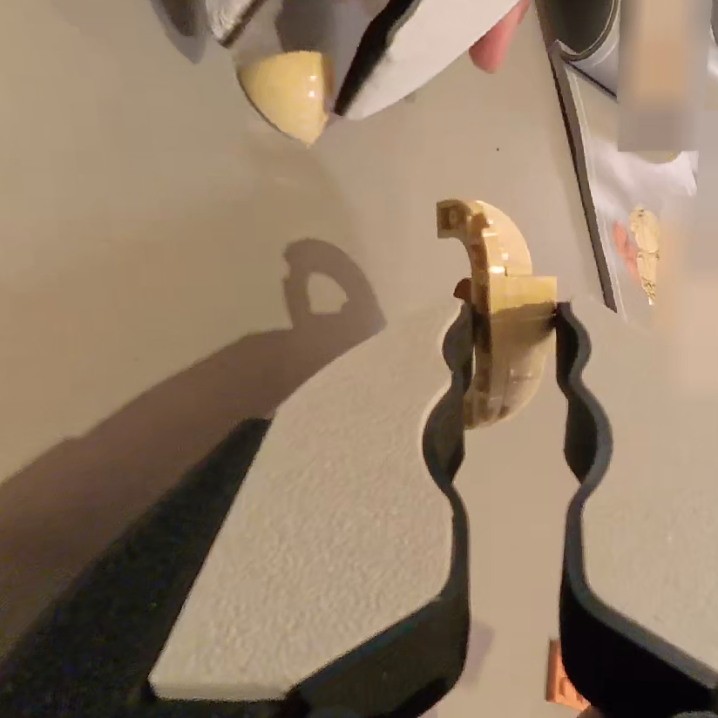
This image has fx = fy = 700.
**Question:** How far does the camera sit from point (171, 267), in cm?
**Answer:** 15.5

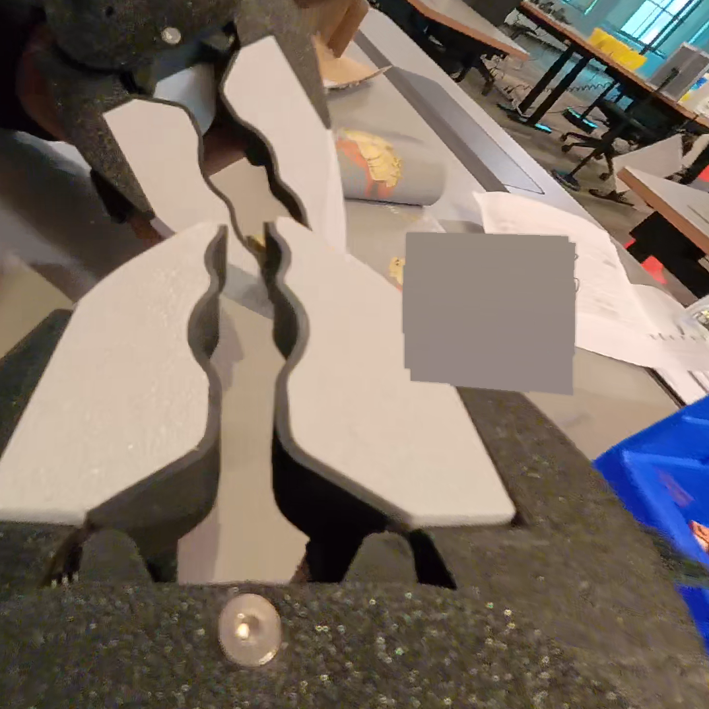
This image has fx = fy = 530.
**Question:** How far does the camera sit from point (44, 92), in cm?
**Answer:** 19.2

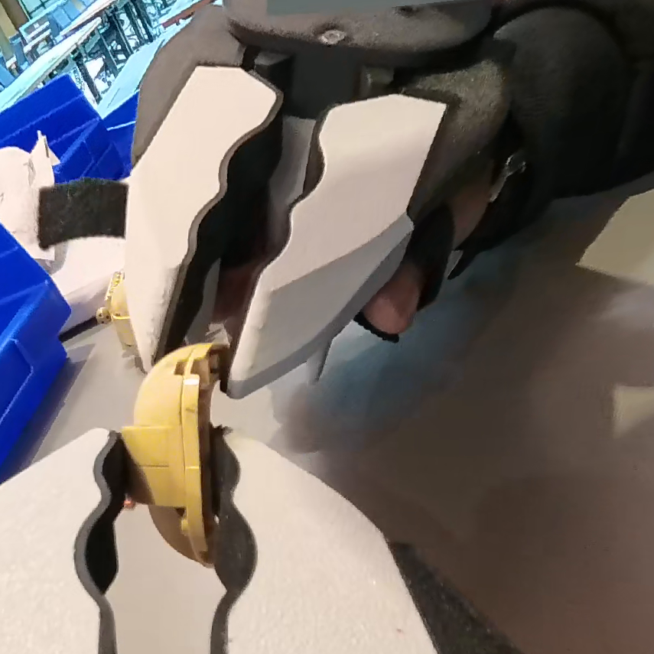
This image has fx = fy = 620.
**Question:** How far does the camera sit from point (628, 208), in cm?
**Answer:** 31.5

